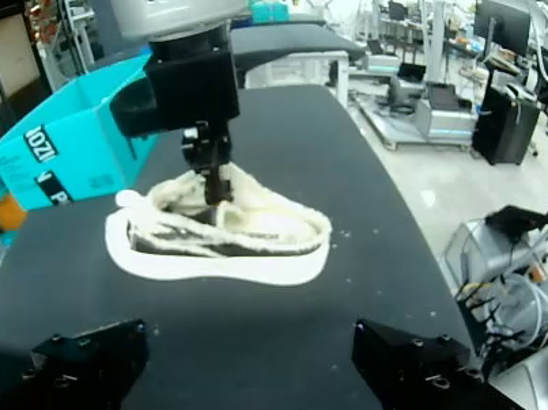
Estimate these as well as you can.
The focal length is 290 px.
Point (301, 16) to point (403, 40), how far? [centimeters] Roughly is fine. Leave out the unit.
173
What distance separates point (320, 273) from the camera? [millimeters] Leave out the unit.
303
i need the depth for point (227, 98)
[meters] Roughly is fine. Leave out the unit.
0.20
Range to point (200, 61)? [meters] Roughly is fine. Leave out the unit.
0.18
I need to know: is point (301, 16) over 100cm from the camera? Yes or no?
Yes.
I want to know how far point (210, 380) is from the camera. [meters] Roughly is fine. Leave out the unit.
0.22
